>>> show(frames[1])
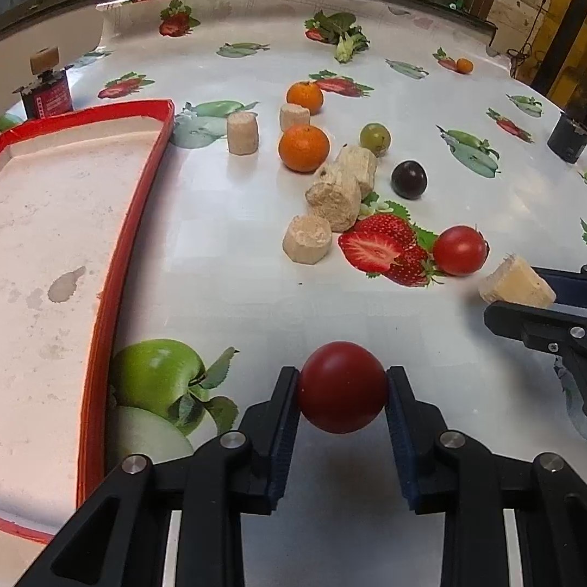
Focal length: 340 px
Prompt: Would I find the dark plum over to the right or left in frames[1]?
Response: Right

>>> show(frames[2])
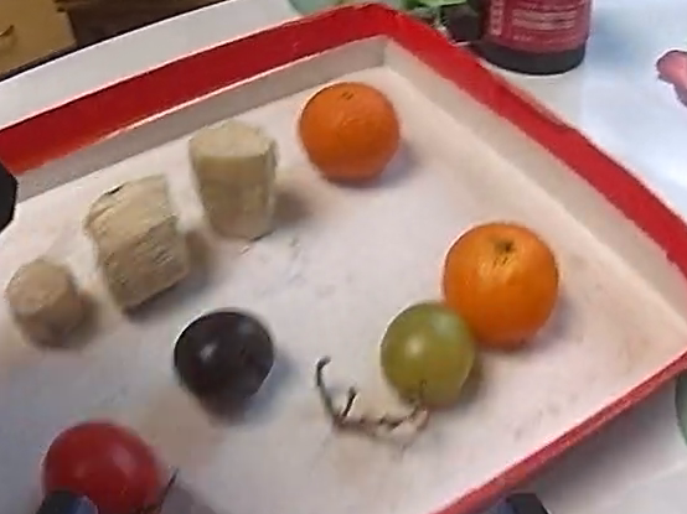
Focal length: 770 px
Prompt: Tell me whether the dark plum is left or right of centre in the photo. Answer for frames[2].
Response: Left

